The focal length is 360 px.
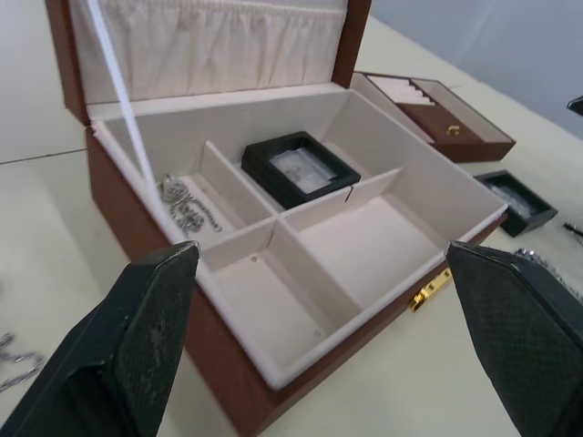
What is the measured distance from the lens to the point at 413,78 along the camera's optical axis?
49.2 centimetres

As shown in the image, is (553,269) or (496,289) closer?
(496,289)

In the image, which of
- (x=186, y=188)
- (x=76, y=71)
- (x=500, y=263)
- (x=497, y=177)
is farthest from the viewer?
(x=497, y=177)

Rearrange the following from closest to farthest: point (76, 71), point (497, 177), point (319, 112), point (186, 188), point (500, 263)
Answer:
point (500, 263)
point (76, 71)
point (186, 188)
point (319, 112)
point (497, 177)

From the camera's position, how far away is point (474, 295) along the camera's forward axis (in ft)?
0.28

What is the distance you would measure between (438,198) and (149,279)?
0.25 m

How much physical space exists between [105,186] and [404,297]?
16.1cm

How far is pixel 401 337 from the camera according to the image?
21.1 cm

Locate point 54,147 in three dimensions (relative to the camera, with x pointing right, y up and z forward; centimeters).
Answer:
(-16.1, 4.8, 24.1)

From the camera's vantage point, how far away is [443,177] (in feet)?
0.90

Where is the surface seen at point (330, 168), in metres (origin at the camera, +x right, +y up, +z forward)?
(0.031, 0.039, 0.289)

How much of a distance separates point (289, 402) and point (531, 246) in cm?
30.2

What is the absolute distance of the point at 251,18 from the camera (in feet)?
0.80

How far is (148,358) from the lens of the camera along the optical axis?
2.65 inches

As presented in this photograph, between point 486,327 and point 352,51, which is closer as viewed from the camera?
point 486,327

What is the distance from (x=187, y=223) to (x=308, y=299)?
0.276 ft

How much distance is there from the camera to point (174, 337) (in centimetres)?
8.1

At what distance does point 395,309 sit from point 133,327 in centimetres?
12.7

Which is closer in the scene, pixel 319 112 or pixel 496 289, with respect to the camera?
pixel 496 289

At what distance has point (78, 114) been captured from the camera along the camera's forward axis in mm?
186

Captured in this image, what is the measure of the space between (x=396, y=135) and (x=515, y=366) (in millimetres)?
248

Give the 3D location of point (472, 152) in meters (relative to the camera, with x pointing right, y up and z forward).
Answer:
(0.206, 0.074, 0.408)

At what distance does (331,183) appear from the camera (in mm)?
268
